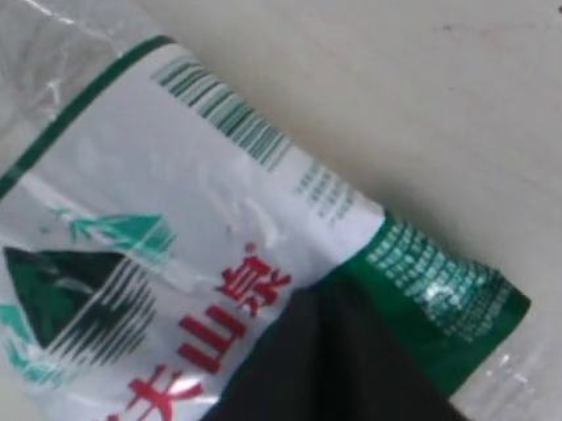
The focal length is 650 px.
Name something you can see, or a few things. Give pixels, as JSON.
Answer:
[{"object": "dark green band", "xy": [435, 295]}]

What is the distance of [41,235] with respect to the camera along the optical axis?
110mm

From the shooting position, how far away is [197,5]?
0.120 m

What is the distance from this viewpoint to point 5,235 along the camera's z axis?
11.0cm

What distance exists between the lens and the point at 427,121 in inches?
4.49

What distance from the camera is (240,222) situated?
4.30 inches

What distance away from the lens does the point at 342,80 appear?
0.381 ft

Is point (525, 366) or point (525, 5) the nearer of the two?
point (525, 5)

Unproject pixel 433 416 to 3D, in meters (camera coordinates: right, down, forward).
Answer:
(0.018, 0.024, 0.077)

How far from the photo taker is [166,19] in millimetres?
123

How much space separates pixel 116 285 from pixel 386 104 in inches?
2.19

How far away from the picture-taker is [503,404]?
0.130 metres

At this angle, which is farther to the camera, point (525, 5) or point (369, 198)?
point (369, 198)

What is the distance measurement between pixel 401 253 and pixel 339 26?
1.63 inches

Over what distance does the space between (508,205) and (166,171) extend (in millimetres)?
61

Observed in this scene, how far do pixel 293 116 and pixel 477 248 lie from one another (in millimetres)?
43

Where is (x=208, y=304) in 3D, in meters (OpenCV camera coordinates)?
(-0.012, 0.015, 0.110)
